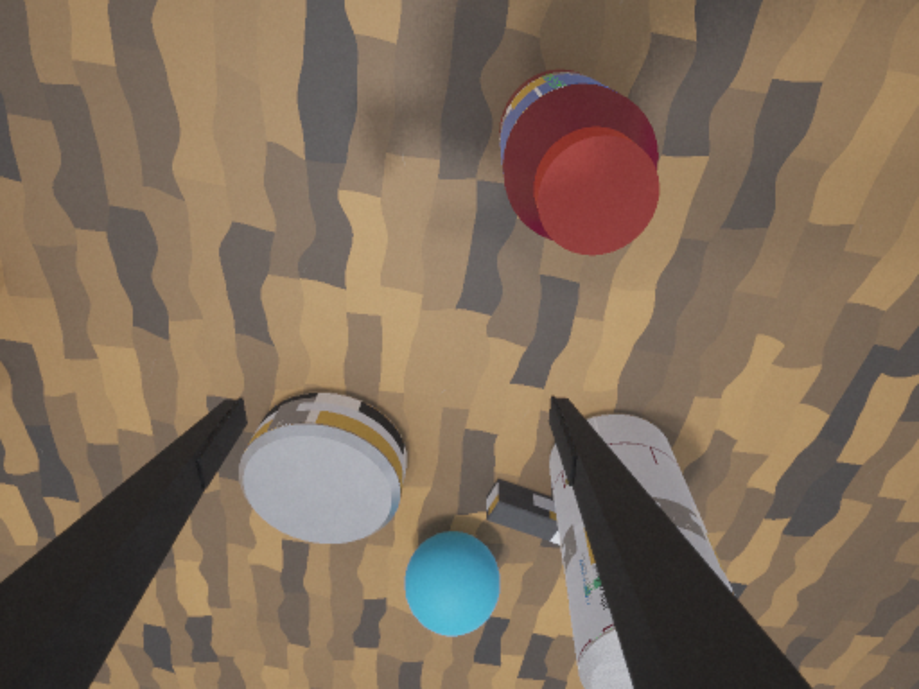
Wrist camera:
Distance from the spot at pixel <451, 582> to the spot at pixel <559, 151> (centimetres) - 24.4 centimetres
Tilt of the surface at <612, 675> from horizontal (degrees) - 0°
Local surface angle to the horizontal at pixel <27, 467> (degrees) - 0°
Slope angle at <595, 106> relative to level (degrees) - 64°
